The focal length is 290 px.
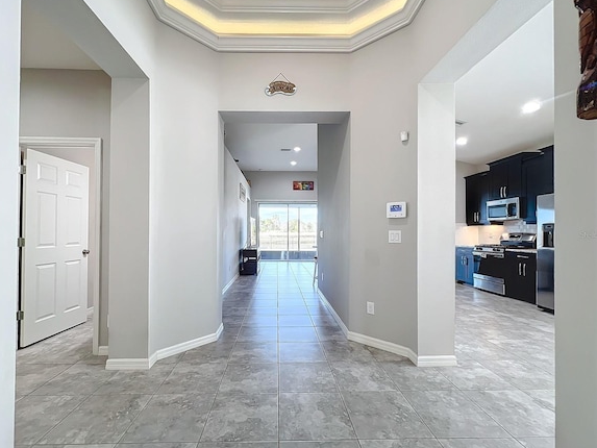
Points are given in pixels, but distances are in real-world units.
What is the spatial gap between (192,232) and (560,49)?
2808 mm

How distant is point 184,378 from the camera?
7.36 ft

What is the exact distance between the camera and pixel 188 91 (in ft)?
9.44

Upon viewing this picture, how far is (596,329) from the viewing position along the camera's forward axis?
110 centimetres

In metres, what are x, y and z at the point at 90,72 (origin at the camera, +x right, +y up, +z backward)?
(-2.04, 1.47, -2.78)

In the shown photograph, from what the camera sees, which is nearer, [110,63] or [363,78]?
[110,63]

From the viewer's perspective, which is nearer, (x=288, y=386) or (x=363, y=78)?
(x=288, y=386)

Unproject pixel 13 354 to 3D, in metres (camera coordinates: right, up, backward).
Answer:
(-1.00, -0.46, -0.95)

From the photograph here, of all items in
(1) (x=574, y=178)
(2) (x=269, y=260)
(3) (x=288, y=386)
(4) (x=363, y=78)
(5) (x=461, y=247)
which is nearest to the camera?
(1) (x=574, y=178)

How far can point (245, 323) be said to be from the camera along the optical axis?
3.70 metres

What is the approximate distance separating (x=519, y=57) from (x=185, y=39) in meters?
3.42

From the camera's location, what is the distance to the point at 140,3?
233 cm

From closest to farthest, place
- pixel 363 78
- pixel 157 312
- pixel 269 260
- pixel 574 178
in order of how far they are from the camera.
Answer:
pixel 574 178 → pixel 157 312 → pixel 363 78 → pixel 269 260

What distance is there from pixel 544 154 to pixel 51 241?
728 cm

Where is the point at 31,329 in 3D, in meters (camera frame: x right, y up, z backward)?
(-2.82, -1.12, -2.88)

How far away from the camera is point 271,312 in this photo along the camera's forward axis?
4.26 m

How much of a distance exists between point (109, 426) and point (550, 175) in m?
6.48

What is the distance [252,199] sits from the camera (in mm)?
10379

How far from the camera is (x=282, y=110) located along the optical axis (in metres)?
3.12

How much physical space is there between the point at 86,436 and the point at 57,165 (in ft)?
9.79

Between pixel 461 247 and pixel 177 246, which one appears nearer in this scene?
pixel 177 246

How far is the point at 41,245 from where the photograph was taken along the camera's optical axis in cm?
302

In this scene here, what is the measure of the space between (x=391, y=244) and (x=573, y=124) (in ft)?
5.65
